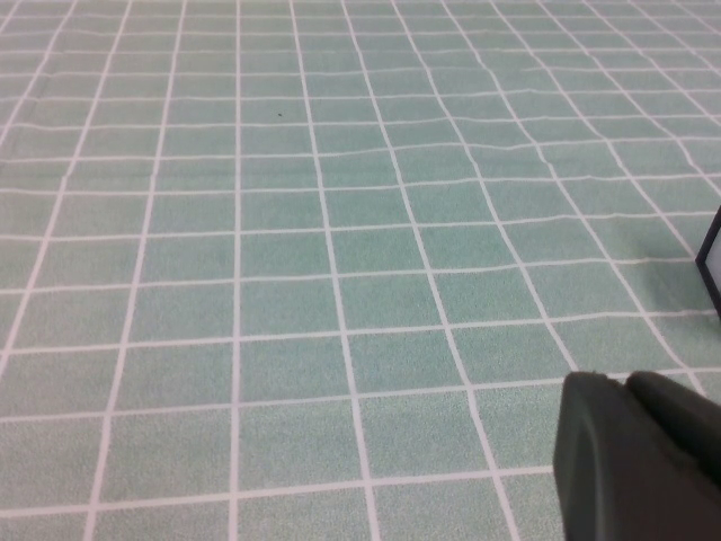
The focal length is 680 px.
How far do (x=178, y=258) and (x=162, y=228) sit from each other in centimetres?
2.7

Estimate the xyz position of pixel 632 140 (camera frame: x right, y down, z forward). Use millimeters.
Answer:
(164, -82, 406)

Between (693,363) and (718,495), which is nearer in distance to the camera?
(718,495)

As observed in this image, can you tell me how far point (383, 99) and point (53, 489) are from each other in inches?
12.28

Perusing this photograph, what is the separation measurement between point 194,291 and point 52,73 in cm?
25.5

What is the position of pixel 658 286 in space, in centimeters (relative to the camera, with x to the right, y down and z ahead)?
(13.5, 0.3, 30.5)

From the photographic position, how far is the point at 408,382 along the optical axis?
0.854ft

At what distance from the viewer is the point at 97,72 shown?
46.5cm

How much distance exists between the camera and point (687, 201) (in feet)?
1.18

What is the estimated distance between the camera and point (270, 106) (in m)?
0.44

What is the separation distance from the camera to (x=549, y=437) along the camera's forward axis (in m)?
0.24

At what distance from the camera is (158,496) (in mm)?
223

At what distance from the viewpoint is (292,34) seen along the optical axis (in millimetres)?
526

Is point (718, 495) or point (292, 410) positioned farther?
point (292, 410)

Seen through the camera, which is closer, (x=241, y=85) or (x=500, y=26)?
(x=241, y=85)

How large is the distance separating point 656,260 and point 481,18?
31.8 cm

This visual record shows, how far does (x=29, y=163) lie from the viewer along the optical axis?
37.7 centimetres

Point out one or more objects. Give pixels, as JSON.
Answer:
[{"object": "glasses case", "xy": [712, 255]}]
